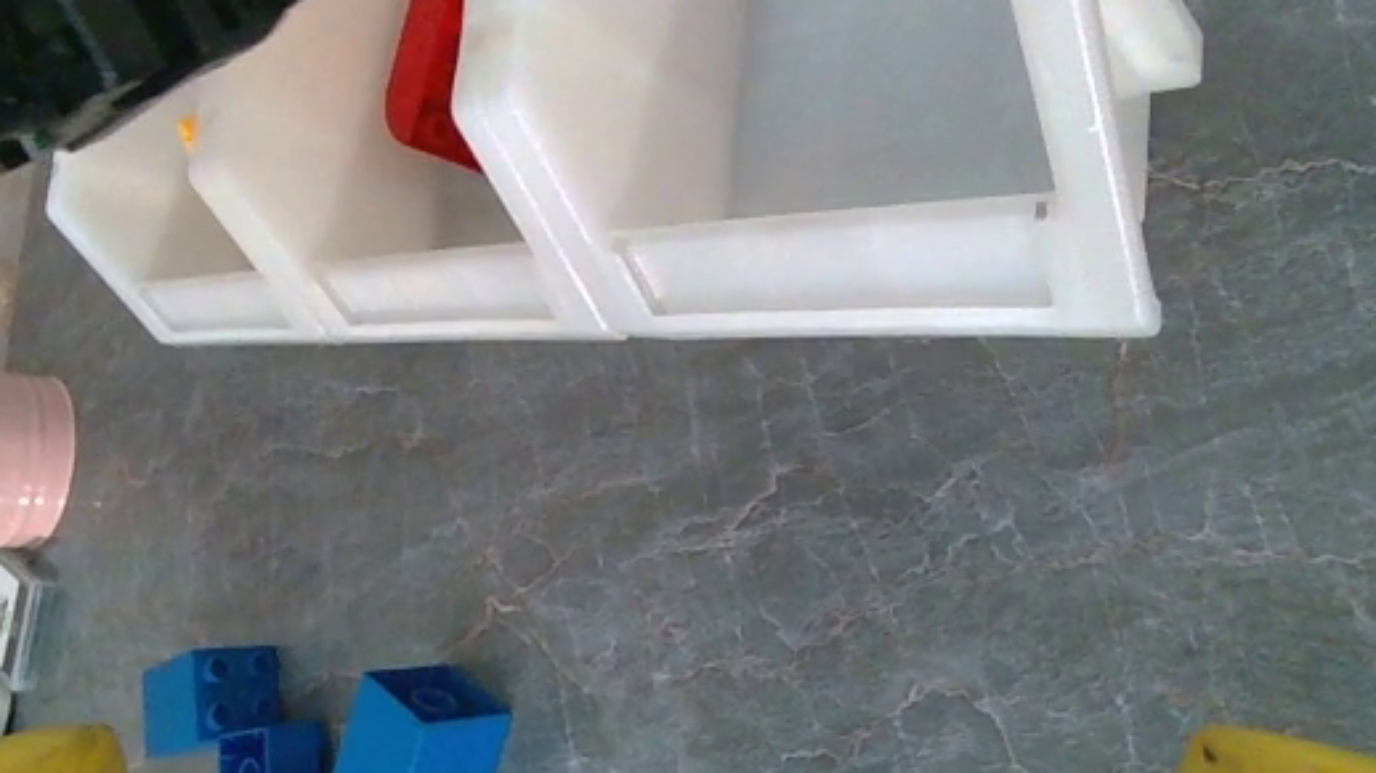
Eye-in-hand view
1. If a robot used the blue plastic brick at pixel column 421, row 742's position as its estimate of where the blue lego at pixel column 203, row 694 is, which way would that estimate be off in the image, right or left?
Right.
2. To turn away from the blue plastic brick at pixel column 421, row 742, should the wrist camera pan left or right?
Right.
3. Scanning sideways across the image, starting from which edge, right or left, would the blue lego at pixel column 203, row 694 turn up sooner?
Left.
